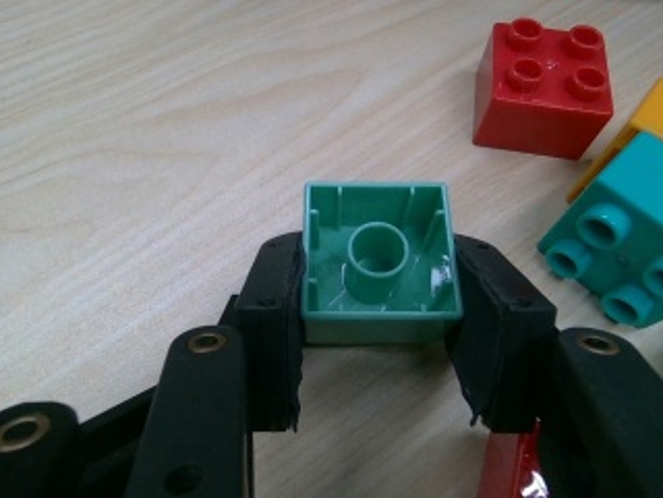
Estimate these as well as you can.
What depth does the camera see the spot at pixel (204, 264) at? Use m. Number only.
Answer:
0.119
distance from camera to the spot at pixel (485, 104)? Use m. Number only.
Answer:
0.126
Order the spot at pixel (299, 355) and the spot at pixel (309, 48) by distance to the camera: which is closest?
Answer:
spot at pixel (299, 355)
